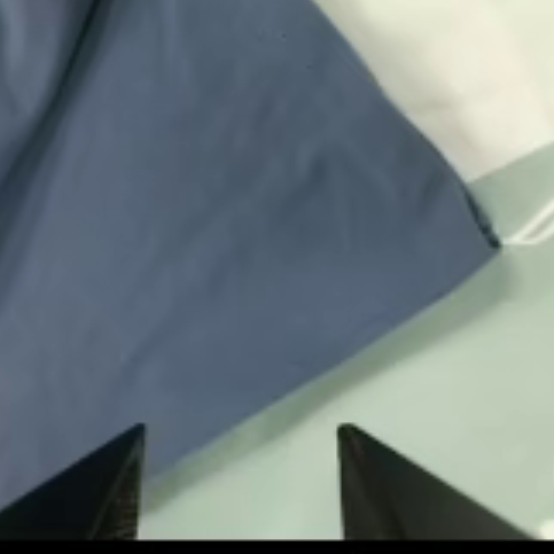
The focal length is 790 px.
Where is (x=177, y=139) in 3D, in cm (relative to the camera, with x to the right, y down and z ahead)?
(-3.8, -5.2, 29.6)

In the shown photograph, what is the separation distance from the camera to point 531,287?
23.8 centimetres

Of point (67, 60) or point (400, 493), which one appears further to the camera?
point (67, 60)

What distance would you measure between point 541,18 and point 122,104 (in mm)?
157

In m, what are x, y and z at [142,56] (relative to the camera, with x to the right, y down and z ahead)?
(-0.050, -0.082, 0.294)

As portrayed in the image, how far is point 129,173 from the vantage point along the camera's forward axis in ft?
1.03

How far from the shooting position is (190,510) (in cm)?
34.8

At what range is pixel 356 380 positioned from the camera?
28.2 cm

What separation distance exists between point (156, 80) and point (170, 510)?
0.625 ft

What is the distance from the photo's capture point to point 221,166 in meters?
0.29

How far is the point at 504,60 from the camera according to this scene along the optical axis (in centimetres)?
22.6

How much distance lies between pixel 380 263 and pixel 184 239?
0.08 meters

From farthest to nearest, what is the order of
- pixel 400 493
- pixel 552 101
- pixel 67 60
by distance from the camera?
pixel 67 60
pixel 552 101
pixel 400 493

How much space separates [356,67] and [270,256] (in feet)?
0.24

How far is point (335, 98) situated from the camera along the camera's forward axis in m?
0.26

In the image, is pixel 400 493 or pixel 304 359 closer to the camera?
pixel 400 493

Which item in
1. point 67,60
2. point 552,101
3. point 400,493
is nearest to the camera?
point 400,493

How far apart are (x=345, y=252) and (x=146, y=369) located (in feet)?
0.38

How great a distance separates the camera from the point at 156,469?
35.2 cm

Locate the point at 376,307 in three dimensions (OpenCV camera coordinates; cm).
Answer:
(3.4, 1.1, 26.9)

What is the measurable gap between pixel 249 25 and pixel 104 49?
67 mm

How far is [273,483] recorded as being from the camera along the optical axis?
31.7 cm
